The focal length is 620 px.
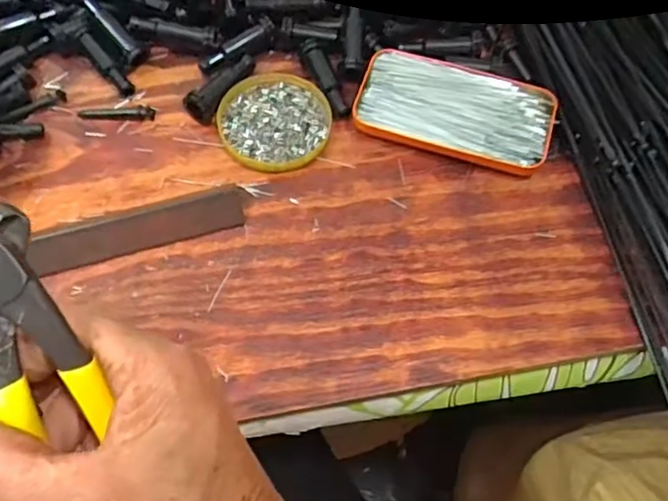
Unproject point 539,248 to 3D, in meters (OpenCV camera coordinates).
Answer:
(0.144, -0.001, 0.436)

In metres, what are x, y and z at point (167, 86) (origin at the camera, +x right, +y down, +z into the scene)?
(-0.132, -0.131, 0.493)

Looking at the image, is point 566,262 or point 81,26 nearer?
point 566,262

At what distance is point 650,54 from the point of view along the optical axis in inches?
17.56

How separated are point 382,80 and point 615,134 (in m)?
0.175

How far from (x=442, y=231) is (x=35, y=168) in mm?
301

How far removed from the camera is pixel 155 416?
0.207 m

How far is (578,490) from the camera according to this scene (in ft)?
1.648

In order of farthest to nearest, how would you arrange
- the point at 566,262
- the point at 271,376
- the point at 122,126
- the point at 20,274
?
1. the point at 122,126
2. the point at 566,262
3. the point at 271,376
4. the point at 20,274

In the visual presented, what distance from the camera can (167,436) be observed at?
205mm

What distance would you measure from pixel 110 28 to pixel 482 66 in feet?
0.952

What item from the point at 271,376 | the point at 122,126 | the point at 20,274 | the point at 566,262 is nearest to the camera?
the point at 20,274

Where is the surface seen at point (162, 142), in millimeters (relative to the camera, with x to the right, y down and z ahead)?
(-130, -82, 469)

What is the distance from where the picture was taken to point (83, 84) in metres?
0.495

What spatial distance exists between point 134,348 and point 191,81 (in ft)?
1.096

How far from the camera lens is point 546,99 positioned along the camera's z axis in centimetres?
47.3

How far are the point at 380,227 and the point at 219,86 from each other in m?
0.166

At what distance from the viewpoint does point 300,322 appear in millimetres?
408

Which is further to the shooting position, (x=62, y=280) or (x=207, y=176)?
(x=207, y=176)

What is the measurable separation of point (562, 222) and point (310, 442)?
0.316m

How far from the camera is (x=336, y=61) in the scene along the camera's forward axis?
487 millimetres

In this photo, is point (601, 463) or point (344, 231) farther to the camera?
point (601, 463)

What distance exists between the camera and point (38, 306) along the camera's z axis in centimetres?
20.5
